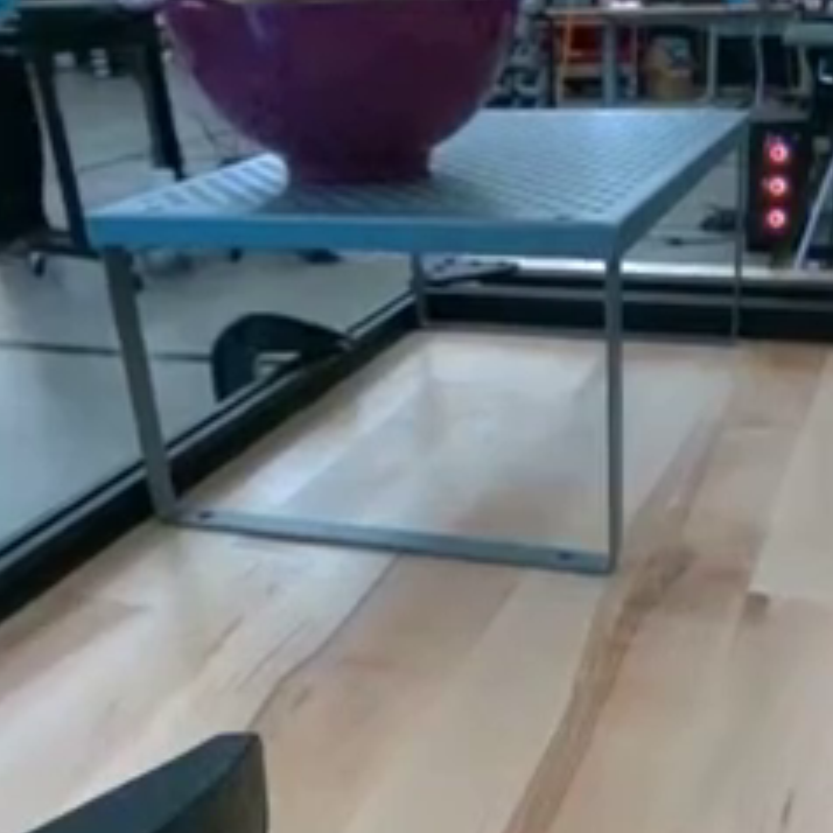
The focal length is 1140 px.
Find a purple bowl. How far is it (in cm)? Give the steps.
Position in the image: (344, 75)
Endpoints: (203, 93), (490, 85)
Span in the image = √((490 - 203)² + (93 - 85)²) = 287 px
Physical span ≈ 14.0 cm
Depth = focal length × physical span / span in the image = 1140 × 14.0 / 287 = 55.6 cm
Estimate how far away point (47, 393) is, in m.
2.469
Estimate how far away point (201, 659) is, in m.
0.515
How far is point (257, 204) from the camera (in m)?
0.558
